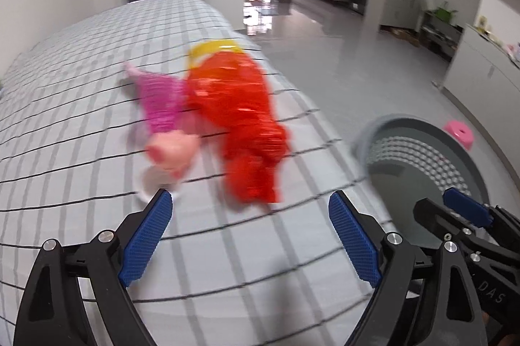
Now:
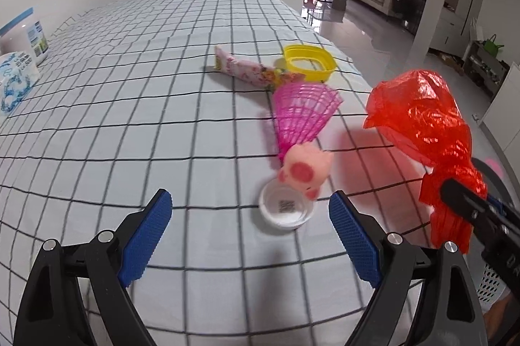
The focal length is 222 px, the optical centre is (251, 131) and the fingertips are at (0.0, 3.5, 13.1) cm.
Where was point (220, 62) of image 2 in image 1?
[131, 76]
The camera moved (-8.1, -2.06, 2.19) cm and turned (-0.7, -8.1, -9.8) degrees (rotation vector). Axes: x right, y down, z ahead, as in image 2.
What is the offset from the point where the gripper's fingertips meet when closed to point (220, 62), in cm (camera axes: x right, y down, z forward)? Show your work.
Same point in image 1: (131, 76)
Lens distortion: too large to triangulate
Depth ~ 26.7 cm
Right of the camera ~ -3.8 cm
Down from the camera ~ -8.6 cm
Offset = (right, down, depth) - fingertips = (-3.8, -8.6, 26.7) - (0.0, 3.5, 13.1) = (-3.8, -12.1, 13.6) cm
Is that point where the fingertips would close? no
